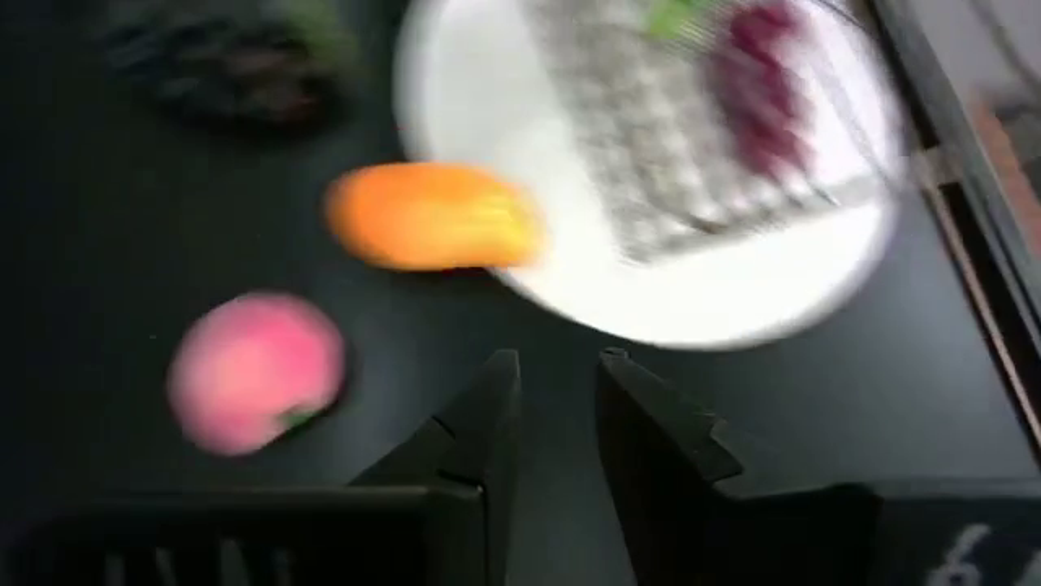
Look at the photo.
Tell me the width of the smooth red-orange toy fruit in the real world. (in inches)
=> ~2.4 inches.
